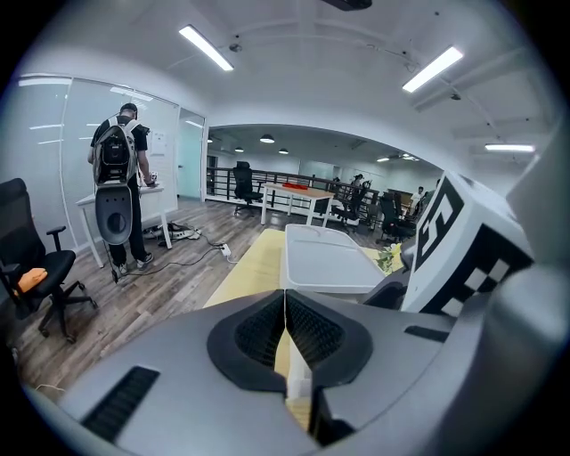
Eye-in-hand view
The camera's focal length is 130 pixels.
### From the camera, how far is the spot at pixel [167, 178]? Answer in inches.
The spot at pixel [167, 178] sits about 94.0in away.

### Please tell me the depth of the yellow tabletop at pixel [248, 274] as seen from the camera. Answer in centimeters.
About 33.0cm.

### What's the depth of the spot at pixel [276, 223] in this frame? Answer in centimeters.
I'd estimate 277.2cm.

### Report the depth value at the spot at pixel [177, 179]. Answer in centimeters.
Around 351.1cm.

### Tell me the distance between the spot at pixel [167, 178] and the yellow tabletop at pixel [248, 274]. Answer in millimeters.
3469mm

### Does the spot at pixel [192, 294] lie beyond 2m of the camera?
no

